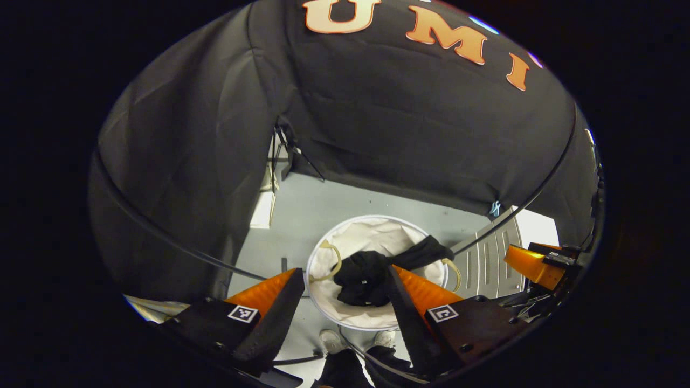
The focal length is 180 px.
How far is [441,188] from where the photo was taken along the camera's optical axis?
40.81 inches

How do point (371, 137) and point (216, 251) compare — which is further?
point (371, 137)

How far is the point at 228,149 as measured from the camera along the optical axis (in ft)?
2.212

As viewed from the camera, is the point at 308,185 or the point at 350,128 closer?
the point at 350,128

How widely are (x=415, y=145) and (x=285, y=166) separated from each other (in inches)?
35.32

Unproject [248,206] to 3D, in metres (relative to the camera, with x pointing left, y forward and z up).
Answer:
(0.558, 0.890, -0.072)

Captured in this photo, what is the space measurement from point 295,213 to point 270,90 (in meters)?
0.814

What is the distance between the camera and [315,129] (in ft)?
3.117

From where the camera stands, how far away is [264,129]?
824mm

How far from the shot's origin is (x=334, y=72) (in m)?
0.626

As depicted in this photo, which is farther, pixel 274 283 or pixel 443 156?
pixel 443 156

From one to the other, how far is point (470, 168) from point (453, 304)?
103.7cm

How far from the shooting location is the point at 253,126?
74.7cm

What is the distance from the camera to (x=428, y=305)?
0.083m

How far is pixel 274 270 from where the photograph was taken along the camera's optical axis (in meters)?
0.778

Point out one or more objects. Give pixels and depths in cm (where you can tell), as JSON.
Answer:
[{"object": "black garment", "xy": [372, 272]}, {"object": "round white laundry hamper", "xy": [345, 245], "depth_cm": 54.9}, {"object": "light cloth", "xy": [150, 310]}, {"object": "thin black rail", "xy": [513, 214]}]

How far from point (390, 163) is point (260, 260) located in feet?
3.301

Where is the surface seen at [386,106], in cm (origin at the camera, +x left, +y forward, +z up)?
(-21.2, 74.5, 51.3)
